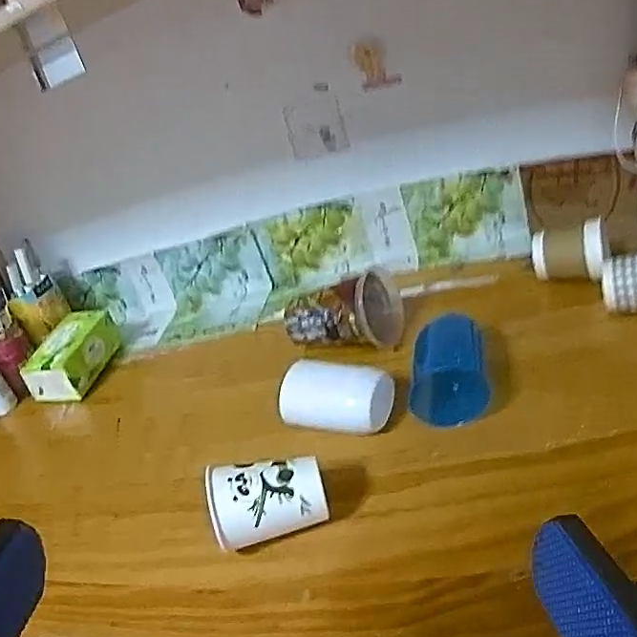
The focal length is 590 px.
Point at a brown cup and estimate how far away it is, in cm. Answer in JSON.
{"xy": [358, 308], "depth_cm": 56.9}
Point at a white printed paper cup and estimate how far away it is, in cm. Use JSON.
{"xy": [258, 502], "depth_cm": 41.5}
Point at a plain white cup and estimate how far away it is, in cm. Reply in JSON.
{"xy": [321, 394], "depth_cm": 50.6}
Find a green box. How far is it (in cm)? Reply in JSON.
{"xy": [72, 355], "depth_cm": 71.9}
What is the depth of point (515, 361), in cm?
52.6
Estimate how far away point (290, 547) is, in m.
0.436
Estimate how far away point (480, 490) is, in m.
0.421
